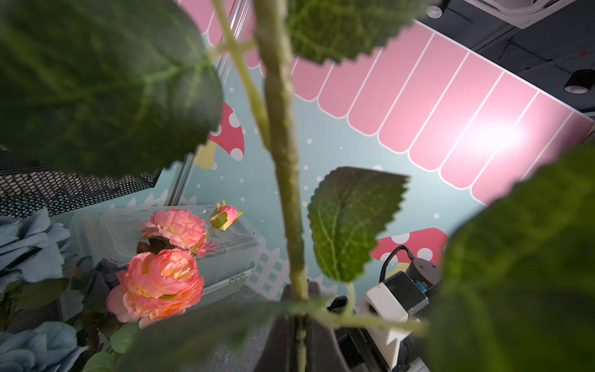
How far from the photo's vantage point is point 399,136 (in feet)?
2.043

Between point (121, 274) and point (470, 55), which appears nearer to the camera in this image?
point (121, 274)

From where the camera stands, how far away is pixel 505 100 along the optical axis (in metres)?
0.564

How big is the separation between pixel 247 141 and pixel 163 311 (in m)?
0.577

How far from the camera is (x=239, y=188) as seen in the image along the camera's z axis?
2.456ft

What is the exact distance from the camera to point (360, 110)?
0.628 metres

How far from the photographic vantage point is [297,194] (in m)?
0.071

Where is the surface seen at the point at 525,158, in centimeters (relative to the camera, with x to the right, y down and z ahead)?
(62.6, -5.8, 57.9)

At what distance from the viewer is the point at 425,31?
570 mm

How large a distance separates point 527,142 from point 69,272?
3.149ft

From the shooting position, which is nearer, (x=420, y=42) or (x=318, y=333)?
(x=318, y=333)

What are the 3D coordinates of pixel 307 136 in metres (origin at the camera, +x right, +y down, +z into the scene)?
(0.022, -0.134, 0.671)

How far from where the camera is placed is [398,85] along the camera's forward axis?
0.601 meters

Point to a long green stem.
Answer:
(284, 161)

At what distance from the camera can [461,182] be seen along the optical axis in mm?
615

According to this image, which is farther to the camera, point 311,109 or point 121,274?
point 311,109

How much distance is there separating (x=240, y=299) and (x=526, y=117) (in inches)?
38.43

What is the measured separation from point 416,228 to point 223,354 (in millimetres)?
639
